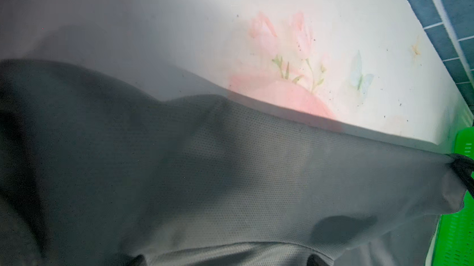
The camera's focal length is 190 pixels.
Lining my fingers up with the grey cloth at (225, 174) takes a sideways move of 0.001 m right.
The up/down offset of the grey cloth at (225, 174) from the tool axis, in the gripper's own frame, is 0.026 m up.
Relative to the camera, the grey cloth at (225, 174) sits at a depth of 0.113 m.
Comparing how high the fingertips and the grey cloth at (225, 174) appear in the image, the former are lower.
